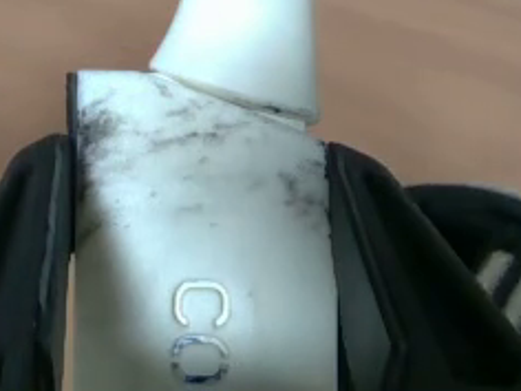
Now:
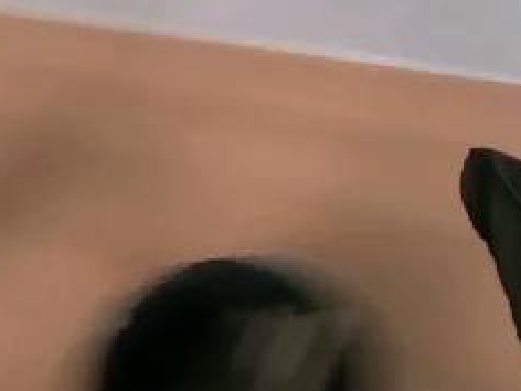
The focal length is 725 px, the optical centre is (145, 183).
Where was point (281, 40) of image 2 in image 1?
out of view
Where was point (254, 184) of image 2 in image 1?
[441, 110]
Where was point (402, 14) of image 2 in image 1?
out of view
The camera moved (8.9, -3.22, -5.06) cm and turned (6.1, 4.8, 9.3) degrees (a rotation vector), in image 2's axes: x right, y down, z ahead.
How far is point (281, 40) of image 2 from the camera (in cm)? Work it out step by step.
In image 1: out of view, so can't triangulate
Estimated depth ~ 76.5 cm
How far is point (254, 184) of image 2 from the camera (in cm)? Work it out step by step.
In image 1: (441, 110)
Lens distortion: small
Corrected for the turn = (441, 110) rotated by (-6.1, -4.8, -9.3) degrees = (362, 148)
Shift in x = 362 - 254 = 108 px
Pixels from centre = 362 - 145 = 217 px
Depth = (focal length * move right - pixels from centre * move ahead) / shift = (725 * 8.9 - 217 * (-5.06)) / 108 = (6452.5 - (-1098.02)) / 108 = 7550.52 / 108 = 69.9 cm
